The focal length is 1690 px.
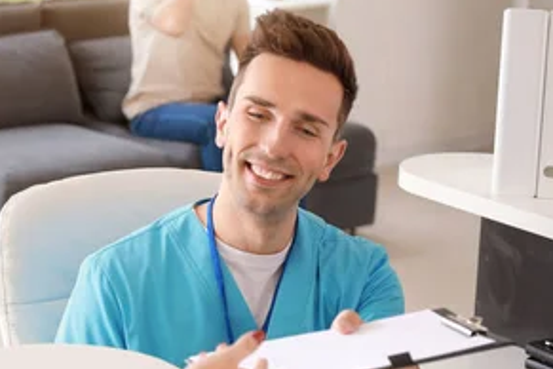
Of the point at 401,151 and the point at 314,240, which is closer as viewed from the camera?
the point at 314,240

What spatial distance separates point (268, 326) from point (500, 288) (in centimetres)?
95

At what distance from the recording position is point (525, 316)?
314 cm

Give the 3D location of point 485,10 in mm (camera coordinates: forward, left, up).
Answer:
(7623, -935, 778)

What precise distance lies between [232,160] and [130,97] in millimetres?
3529

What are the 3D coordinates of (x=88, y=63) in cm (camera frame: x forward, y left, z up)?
(603, 67, 43)

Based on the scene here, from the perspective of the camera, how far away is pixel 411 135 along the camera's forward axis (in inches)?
293

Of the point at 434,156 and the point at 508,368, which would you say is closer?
the point at 508,368

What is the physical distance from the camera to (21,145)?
5.32 metres

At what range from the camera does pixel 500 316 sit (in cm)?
320

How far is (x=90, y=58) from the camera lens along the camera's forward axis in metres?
6.04

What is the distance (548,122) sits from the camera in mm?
2899

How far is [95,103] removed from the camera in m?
6.03

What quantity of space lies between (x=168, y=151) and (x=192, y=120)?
0.45 ft

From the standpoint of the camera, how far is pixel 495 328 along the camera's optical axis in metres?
3.21

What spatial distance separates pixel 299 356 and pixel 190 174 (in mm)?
981

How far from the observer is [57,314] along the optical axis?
2.54 m

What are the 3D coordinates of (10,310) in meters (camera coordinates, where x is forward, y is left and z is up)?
(2.51, 0.40, -0.19)

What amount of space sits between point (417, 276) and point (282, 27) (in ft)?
10.9

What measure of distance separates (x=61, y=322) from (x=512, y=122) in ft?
2.99

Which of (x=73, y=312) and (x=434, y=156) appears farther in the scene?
(x=434, y=156)

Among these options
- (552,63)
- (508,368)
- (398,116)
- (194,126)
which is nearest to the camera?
(508,368)

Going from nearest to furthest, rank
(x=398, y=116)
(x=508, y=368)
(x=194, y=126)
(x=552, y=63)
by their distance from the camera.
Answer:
(x=508, y=368) < (x=552, y=63) < (x=194, y=126) < (x=398, y=116)
